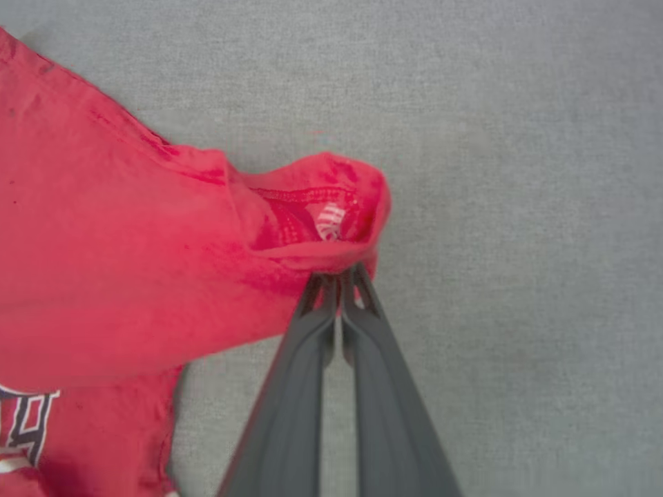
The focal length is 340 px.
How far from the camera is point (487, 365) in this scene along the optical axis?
0.588 feet

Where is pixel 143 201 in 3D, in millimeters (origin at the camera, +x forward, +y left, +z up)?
(194, 108, 27)

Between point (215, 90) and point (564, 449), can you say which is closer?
point (564, 449)

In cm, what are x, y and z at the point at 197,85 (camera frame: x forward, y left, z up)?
(21.7, 8.7, 10.5)

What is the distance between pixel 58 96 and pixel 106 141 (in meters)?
0.05

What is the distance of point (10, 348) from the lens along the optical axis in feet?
0.62

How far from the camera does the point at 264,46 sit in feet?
0.72

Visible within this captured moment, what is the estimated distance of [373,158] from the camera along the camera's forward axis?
0.20 meters

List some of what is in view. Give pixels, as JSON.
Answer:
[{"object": "small striped tag", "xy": [329, 221]}]

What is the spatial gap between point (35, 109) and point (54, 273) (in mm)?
115

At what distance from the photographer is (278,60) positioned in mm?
217

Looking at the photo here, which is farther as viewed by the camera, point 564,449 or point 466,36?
point 466,36

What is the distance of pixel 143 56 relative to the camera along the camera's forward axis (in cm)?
22.6

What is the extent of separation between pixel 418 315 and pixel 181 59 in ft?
0.73

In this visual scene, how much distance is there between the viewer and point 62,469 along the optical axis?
0.18 m

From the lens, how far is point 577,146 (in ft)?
0.64
